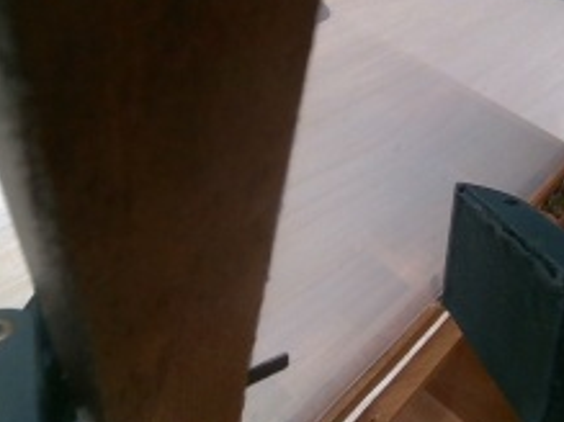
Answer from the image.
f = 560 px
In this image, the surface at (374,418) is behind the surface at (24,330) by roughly 10.8cm.
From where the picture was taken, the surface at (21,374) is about 6.2cm away.
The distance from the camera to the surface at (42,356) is 6.6cm.
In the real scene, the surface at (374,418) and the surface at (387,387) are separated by 1.3cm, point to point.
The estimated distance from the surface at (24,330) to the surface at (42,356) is 0.5cm.
